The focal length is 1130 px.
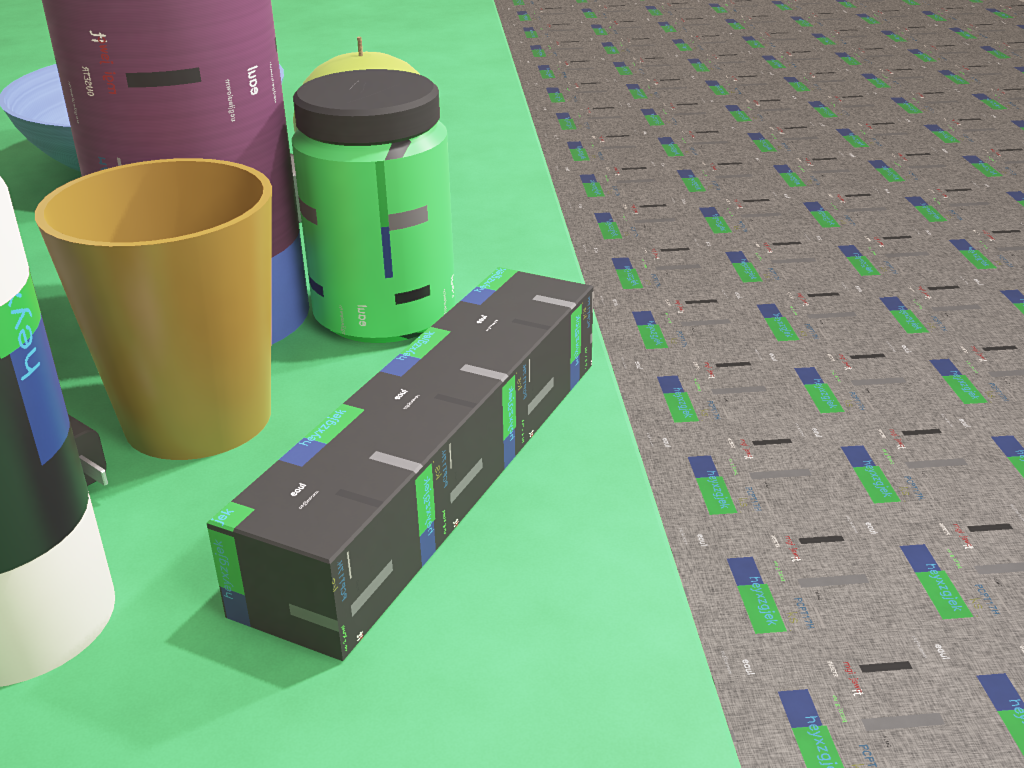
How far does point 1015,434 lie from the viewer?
75.24 inches

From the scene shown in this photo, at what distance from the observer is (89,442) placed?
0.409m

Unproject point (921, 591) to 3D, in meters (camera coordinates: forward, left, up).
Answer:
(1.584, -0.574, -0.291)

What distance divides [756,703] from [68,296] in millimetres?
1196

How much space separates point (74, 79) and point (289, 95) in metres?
0.393

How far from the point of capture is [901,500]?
176.2 centimetres

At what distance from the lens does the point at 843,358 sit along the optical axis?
7.014ft

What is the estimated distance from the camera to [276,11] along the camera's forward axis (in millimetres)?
1041

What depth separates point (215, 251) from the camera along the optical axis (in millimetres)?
382

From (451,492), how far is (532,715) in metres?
0.088

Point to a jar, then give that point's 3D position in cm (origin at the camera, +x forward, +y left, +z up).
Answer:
(374, 203), at (46.2, 5.6, 7.4)

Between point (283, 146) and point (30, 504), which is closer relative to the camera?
point (30, 504)

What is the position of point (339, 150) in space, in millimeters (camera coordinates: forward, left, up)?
(455, 70, 94)

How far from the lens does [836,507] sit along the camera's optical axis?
1.750 meters

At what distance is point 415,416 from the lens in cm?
37.9

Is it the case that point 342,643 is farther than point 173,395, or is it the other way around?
point 173,395

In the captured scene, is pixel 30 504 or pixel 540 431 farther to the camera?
pixel 540 431

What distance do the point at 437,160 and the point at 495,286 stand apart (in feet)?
0.196
